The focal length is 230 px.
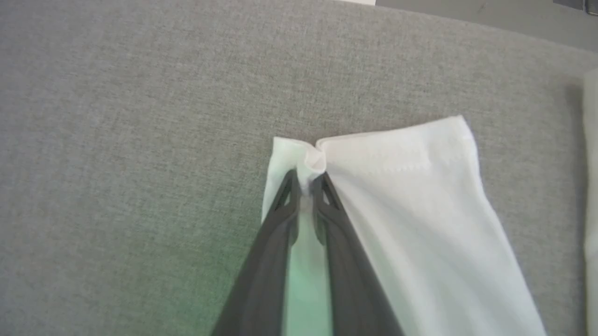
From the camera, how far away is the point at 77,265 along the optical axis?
0.115m

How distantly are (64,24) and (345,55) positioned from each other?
169mm

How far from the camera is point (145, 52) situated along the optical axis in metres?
0.127

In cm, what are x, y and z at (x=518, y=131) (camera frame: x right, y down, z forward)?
(11.5, -1.5, 11.5)

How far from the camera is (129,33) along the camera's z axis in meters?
0.129

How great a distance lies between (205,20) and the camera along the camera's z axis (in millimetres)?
129

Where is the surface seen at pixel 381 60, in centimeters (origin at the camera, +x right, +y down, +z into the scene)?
(4.6, -5.4, 12.3)

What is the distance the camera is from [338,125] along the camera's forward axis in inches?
4.67

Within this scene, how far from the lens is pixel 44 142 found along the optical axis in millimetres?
122

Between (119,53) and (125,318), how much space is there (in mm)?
143

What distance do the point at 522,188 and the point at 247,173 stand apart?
0.138 meters

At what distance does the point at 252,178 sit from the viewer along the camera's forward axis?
0.117 metres

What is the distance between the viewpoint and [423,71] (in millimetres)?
121

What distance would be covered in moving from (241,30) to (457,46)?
11.9cm

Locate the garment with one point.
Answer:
(410, 196)
